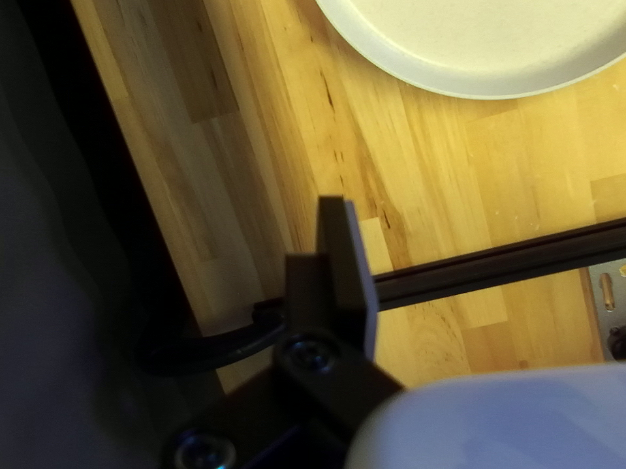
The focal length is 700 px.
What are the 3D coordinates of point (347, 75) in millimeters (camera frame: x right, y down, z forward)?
(22, -103, 452)

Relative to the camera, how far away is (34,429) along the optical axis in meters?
0.470

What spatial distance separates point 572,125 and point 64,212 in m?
0.400

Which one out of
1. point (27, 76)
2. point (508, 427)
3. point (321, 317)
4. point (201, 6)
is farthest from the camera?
point (27, 76)

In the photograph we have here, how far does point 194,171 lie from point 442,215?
0.175 m

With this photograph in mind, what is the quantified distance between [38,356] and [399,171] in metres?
0.291

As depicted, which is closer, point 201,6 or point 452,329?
point 201,6

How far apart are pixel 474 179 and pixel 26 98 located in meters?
0.364

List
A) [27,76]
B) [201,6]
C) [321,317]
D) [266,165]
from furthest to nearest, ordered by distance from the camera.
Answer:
[27,76] → [266,165] → [201,6] → [321,317]

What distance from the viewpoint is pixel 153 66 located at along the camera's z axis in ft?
1.488

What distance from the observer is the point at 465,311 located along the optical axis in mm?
513

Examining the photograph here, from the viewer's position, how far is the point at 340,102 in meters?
0.459

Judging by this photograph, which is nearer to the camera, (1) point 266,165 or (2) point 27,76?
(1) point 266,165

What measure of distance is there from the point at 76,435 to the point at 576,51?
0.437 meters

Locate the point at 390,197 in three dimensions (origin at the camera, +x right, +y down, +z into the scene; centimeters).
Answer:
(5.3, -2.5, 48.4)

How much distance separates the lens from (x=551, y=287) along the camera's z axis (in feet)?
1.647

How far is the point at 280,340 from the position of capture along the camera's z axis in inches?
4.23

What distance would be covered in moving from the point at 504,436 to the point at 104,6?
43.1 cm

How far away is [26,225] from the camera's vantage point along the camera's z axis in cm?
52.2

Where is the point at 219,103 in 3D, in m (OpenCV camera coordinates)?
(-0.064, -0.088, 0.462)

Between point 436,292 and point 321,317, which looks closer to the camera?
point 321,317

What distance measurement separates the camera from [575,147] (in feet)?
1.528

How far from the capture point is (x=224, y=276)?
51.0 cm
